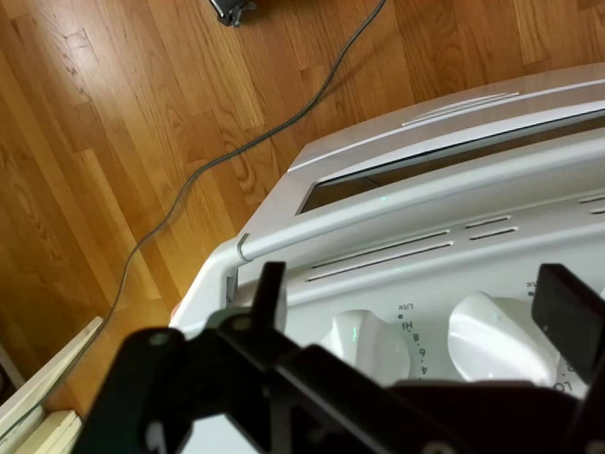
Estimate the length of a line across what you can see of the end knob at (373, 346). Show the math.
True size ~ 4.7 cm
Opposite edges: (333, 319), (410, 371)
Apparent size = sqrt((410 - 333)**2 + (371 - 319)**2) = 93 px
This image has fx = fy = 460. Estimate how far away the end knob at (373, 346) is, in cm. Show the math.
Depth = focal length * true size / apparent size = 460 * 4.7 / 93 = 23.2 cm
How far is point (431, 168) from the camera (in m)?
0.630
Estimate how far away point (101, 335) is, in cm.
143.2
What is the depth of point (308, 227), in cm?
32.1
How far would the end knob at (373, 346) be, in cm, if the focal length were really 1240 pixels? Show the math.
Depth = focal length * true size / apparent size = 1240 * 4.7 / 93 = 62.7 cm
